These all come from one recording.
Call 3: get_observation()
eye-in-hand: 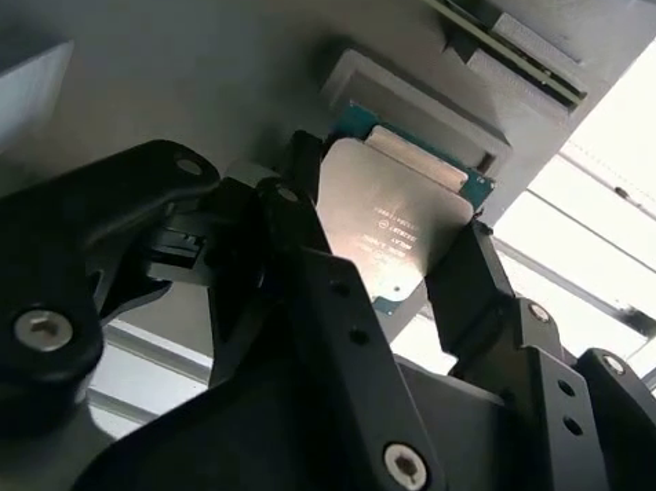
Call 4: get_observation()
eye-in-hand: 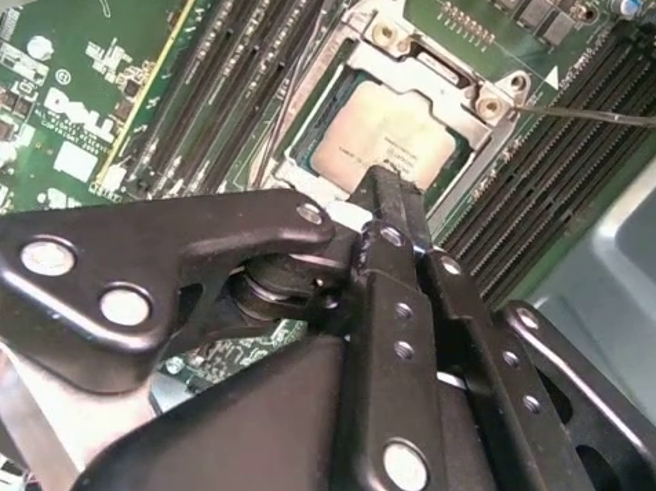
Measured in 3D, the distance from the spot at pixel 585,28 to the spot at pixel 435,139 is 7 centimeters.
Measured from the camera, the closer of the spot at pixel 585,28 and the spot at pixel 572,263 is the spot at pixel 585,28.
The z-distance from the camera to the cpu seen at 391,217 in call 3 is 14 centimeters.
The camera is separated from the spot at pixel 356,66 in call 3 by 15 centimeters.
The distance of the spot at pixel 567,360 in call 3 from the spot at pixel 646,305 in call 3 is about 12 centimeters.
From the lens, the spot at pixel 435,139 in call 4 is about 20 centimeters away.
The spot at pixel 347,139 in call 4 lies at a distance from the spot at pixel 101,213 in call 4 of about 13 centimeters.
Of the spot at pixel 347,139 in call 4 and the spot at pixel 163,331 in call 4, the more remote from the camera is the spot at pixel 347,139 in call 4.
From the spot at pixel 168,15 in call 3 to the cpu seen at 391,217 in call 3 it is 8 centimeters.
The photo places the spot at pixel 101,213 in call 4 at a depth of 8 centimeters.
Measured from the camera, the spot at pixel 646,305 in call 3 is 21 centimeters away.
